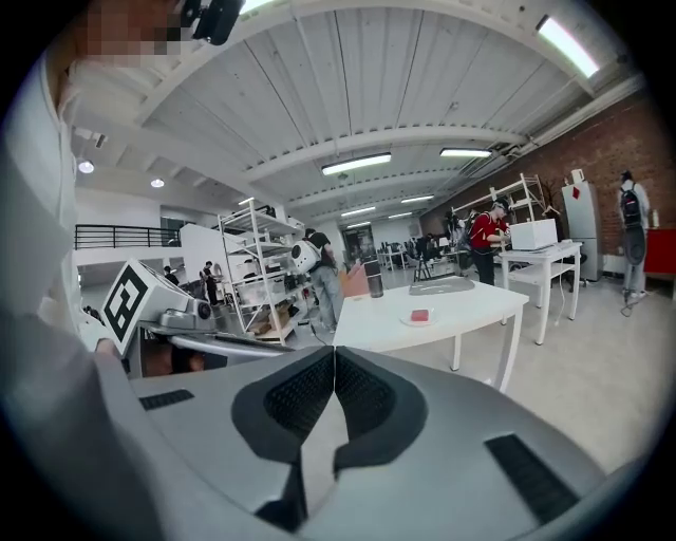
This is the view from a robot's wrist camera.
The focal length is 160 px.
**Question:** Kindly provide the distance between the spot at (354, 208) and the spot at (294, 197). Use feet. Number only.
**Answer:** 6.5

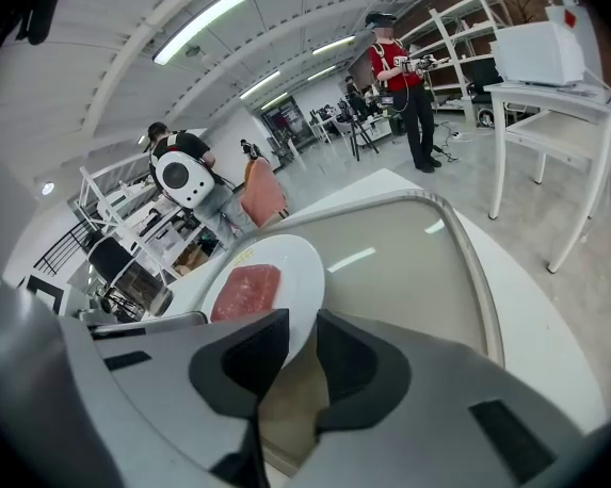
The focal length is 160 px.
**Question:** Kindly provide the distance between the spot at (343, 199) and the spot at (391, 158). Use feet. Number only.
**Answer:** 7.4

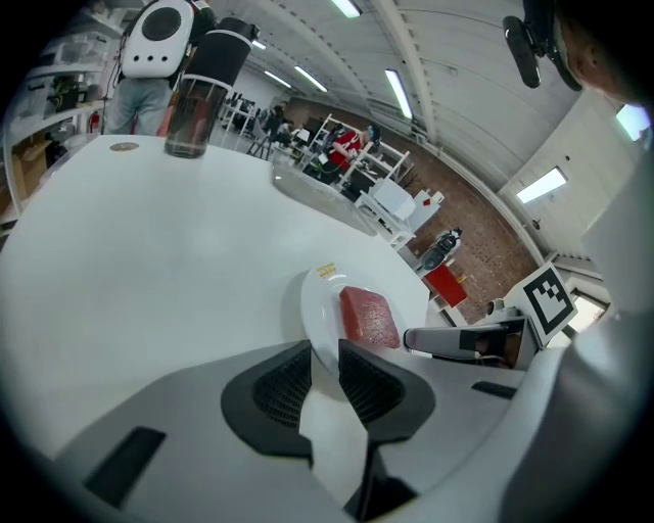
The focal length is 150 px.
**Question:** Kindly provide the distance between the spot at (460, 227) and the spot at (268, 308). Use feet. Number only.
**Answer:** 13.5

